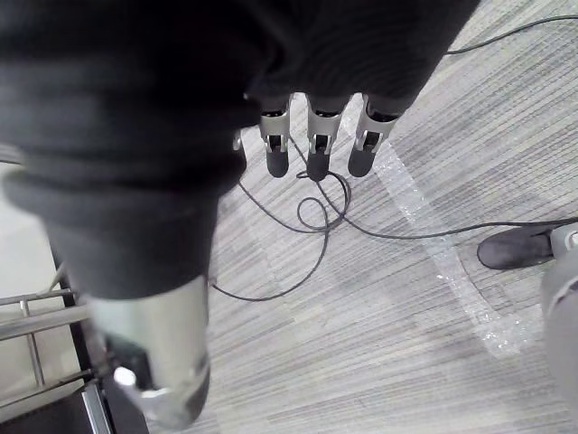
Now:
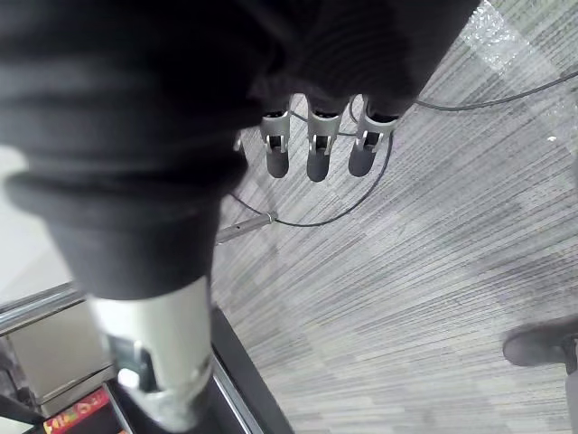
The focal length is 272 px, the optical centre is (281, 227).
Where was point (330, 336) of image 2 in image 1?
[242, 421]
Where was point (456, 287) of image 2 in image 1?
[362, 388]
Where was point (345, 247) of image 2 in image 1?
[273, 328]
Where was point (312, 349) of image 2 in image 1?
[220, 432]
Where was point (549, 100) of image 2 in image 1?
[439, 248]
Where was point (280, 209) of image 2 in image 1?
[220, 276]
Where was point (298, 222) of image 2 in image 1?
[234, 294]
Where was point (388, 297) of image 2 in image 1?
[303, 387]
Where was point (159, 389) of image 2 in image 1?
on the gripper
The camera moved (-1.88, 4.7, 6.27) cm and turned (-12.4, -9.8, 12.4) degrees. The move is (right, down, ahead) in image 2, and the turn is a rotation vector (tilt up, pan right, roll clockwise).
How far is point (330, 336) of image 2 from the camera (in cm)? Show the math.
Same point in image 1: (242, 421)
Lens distortion: small
Without the rotation = (242, 421) rotated by (12.4, 9.8, -12.4) degrees = (322, 342)
Disparity in x = 322 - 330 = -8 px, too small to triangulate
Depth ≈ 90.4 cm
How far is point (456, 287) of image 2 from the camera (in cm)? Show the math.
Same point in image 1: (362, 388)
Lens distortion: small
Without the rotation = (362, 388) rotated by (12.4, 9.8, -12.4) degrees = (432, 301)
Disparity in x = 432 - 456 = -24 px
Pixels from centre = 432 - 281 = 151 px
Depth = (focal length * move right - pixels from centre * move ahead) / disparity = (272 * (-1.88) - 151 * 6.27) / (-24) = (-511.36 - 946.77) / (-24) = -1458.13 / (-24) = 60.8 cm
